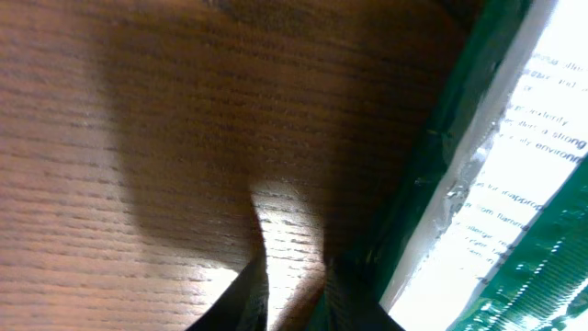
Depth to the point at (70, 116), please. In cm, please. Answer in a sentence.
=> The z-distance from the camera to the point at (70, 116) is 7.0 cm.
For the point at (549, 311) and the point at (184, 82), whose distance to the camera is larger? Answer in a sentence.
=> Of the point at (549, 311) and the point at (184, 82), the one farther from the camera is the point at (549, 311).
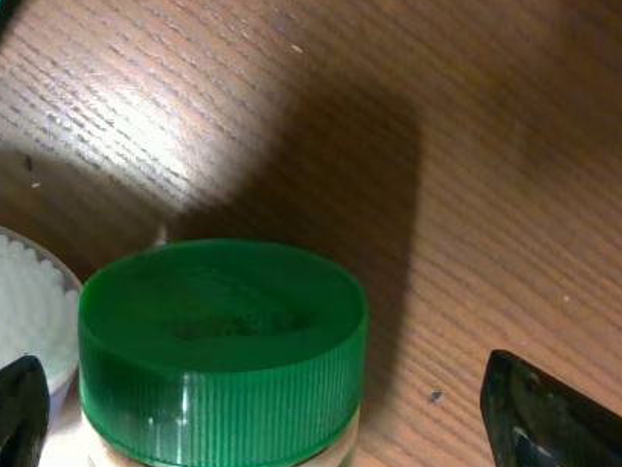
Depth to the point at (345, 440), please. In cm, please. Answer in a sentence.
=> The z-distance from the camera to the point at (345, 440) is 10.8 cm.
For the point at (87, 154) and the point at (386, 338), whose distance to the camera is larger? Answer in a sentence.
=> Of the point at (87, 154) and the point at (386, 338), the one farther from the camera is the point at (386, 338).
